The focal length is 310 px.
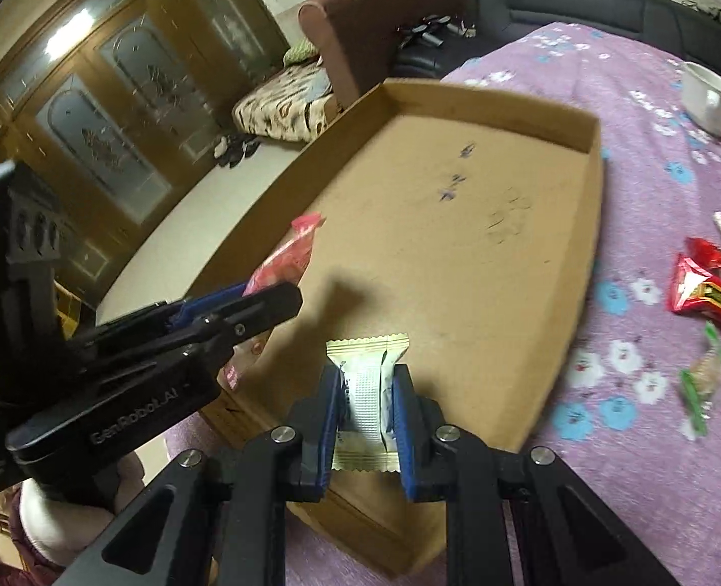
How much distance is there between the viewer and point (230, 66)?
216.7 centimetres

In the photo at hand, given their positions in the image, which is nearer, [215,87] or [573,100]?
[573,100]

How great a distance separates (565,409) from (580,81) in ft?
1.181

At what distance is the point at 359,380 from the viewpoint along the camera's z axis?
11.3cm

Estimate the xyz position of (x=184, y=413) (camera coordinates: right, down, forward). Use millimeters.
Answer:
(-57, 39, 84)

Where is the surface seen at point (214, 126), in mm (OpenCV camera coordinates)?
(-1392, -1578, 2404)

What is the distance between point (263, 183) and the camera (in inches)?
75.99

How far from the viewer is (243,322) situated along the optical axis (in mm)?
121

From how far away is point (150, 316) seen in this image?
139mm

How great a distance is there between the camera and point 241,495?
53mm

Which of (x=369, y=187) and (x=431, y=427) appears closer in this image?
(x=431, y=427)

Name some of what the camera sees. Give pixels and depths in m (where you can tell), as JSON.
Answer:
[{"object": "pale cream packet", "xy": [367, 382], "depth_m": 0.112}, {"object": "pink packet", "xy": [291, 256], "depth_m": 0.146}, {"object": "cardboard tray", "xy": [594, 165]}]

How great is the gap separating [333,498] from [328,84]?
163.7 cm

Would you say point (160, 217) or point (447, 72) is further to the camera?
point (160, 217)

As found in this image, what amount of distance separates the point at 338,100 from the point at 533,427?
1465 millimetres

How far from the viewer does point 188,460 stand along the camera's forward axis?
6.3 cm

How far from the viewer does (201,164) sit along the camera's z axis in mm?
2493

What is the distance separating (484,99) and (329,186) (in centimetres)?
15.5
